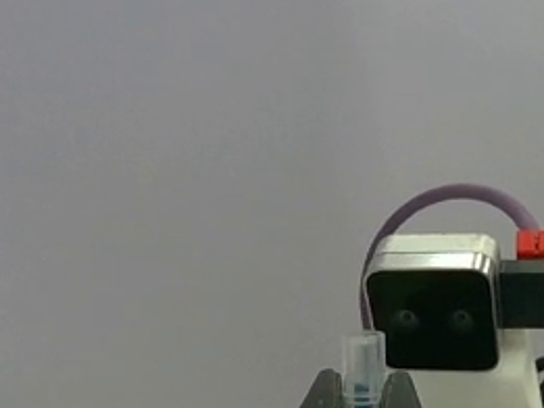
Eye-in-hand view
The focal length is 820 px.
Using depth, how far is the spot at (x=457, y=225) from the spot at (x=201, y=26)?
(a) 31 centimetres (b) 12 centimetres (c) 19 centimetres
a
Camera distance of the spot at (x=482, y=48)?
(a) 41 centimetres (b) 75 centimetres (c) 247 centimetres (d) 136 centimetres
b
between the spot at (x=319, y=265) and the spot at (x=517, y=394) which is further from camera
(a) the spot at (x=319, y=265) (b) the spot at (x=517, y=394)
a
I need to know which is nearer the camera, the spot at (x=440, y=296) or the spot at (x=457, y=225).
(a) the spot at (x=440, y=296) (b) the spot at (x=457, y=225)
a
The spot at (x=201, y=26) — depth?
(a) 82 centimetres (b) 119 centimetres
a
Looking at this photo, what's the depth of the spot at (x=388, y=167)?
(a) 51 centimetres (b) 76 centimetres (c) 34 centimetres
b
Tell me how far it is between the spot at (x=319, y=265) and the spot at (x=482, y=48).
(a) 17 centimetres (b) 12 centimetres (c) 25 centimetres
c
